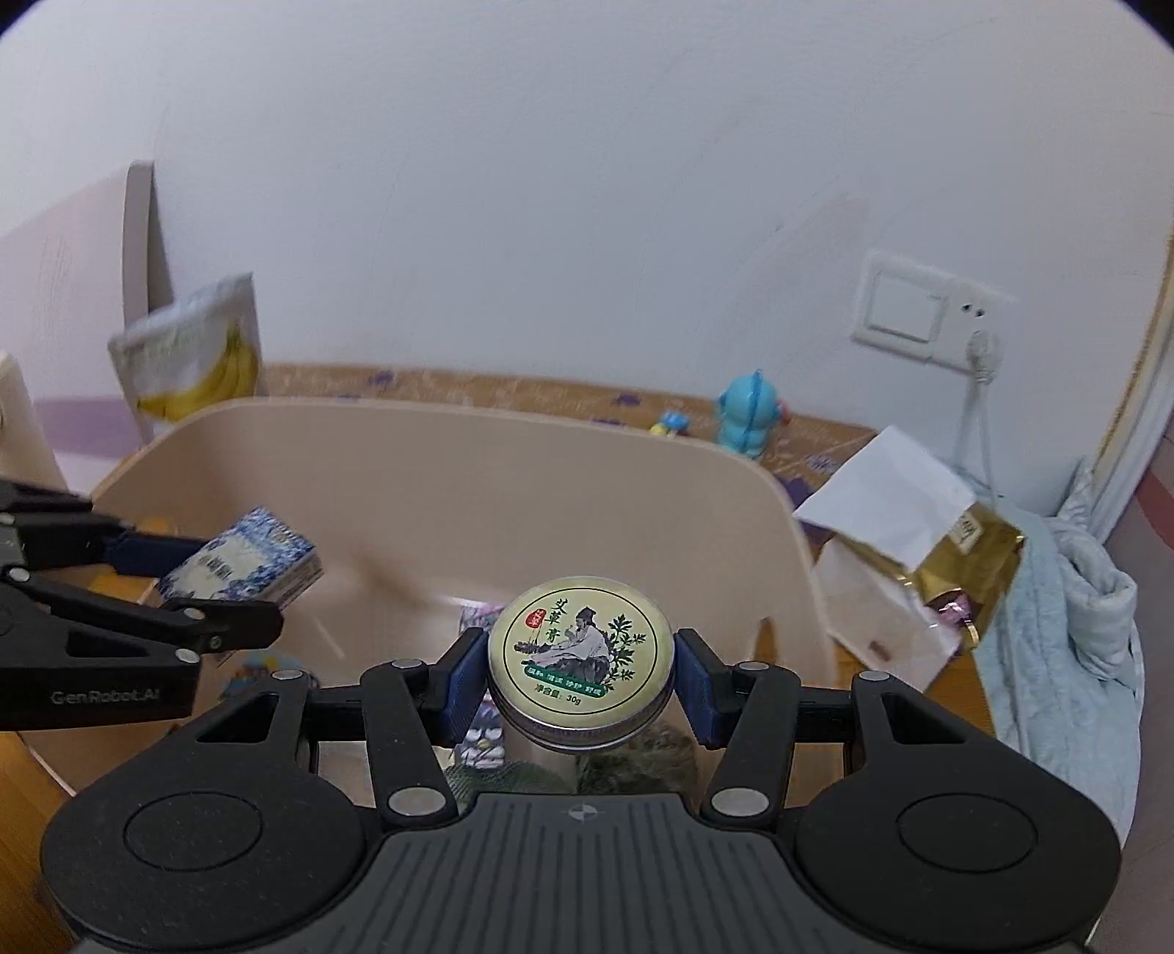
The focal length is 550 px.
Grasp planning: width of the round tin at pixel (580, 654) (millimeters)? -> About 44 millimeters.
Measure how far the gold foil packet at pixel (972, 561) and the white paper at pixel (894, 498) are from each other. (in millimeters) -> About 62 millimeters.
whats closer to the camera the white paper at pixel (894, 498) or the round tin at pixel (580, 654) -> The round tin.
